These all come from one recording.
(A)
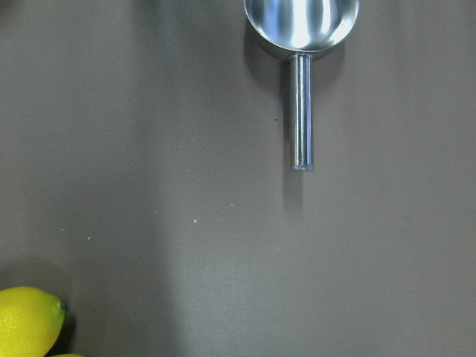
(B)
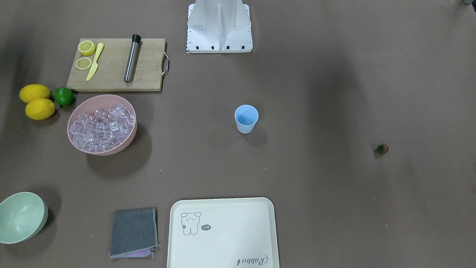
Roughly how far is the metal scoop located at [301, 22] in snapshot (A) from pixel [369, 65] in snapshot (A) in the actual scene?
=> Roughly 8.0 centimeters.
